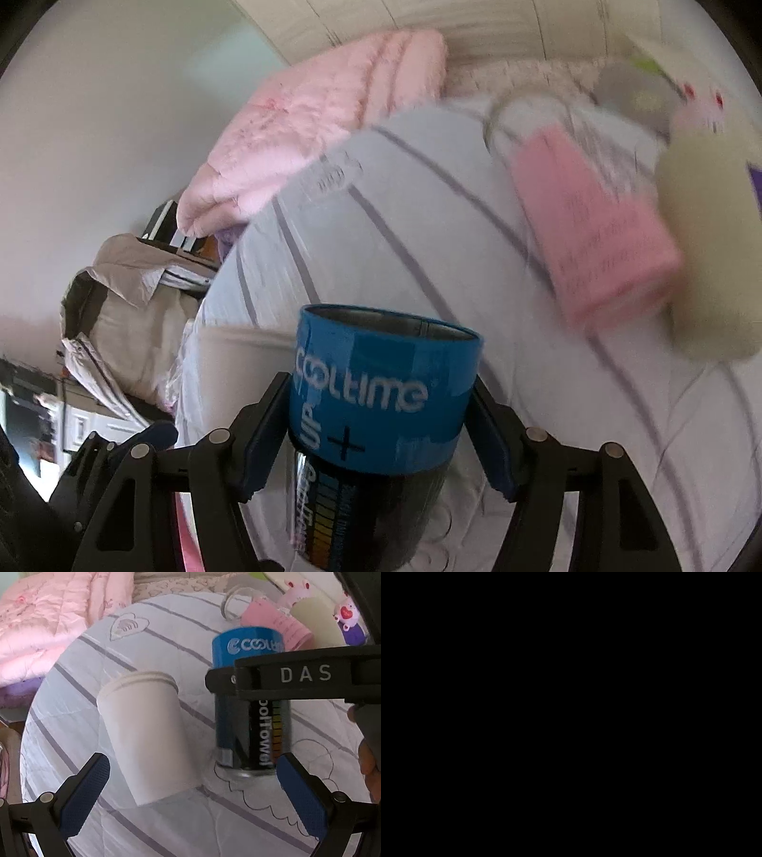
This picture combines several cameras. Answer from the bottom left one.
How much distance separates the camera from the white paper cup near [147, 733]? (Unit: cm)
About 13.4 centimeters.
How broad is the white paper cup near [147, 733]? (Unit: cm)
About 5.6 centimeters.
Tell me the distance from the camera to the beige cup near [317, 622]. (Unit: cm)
About 23.1 centimeters.
